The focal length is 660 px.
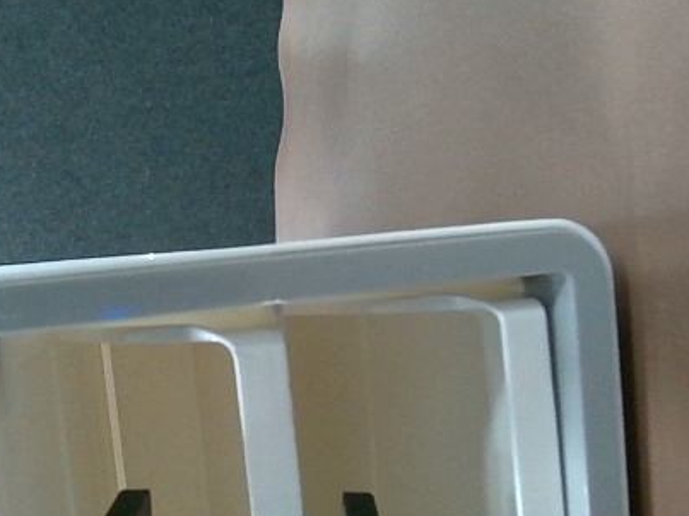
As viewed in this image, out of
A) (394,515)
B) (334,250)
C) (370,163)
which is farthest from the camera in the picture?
(370,163)

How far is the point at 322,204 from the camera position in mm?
435

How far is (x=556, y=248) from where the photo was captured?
0.162m

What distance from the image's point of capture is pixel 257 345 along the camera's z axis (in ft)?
0.473

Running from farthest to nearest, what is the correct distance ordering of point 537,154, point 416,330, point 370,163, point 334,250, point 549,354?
point 370,163 → point 416,330 → point 537,154 → point 549,354 → point 334,250

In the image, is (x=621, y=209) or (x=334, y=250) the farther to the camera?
(x=621, y=209)

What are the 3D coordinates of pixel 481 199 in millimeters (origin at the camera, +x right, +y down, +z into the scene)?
(47, -20, 237)

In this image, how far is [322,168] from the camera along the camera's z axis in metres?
0.430

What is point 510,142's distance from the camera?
0.217 m

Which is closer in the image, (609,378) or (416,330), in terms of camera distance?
(609,378)

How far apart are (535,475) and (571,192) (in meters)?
0.077

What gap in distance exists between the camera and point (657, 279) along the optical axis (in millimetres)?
160

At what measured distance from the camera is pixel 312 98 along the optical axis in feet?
1.453

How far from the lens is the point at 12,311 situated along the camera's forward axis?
126 mm

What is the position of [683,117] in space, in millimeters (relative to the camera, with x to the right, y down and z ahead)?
(72, -30, 151)

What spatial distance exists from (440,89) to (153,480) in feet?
0.772

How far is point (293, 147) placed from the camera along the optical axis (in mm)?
507

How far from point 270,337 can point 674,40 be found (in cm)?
10.8

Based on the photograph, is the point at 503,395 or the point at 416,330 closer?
the point at 503,395

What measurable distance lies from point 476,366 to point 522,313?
0.025m

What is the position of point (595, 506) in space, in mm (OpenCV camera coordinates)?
(61, 61, 163)

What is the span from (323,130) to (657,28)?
0.913ft

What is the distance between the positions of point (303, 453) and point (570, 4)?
205 mm
